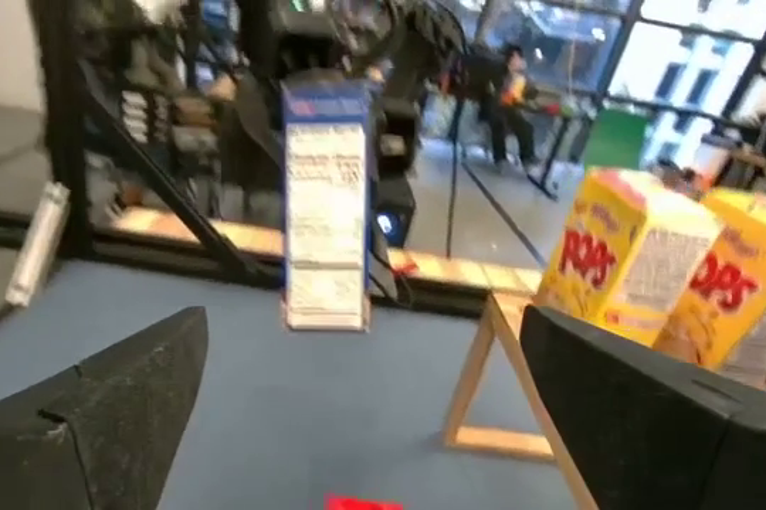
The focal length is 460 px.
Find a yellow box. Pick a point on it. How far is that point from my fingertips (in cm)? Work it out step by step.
Where the fingertips would meet: at (374, 329), depth ≈ 10.9 cm
Yellow box: at (641, 233), depth ≈ 24.0 cm
Ahead = object depth − fingertip depth = 24.0 − 10.9 = 13.1 cm
Right of the fingertips ≈ 15.4 cm
Down from the fingertips ≈ -2.8 cm
Distance = √(ahead² + right² + down²) = √(13.1² + 15.4² + (-2.8)²) = 20.4 cm
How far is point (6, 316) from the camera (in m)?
0.506
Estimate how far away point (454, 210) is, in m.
3.317
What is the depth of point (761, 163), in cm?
339.3
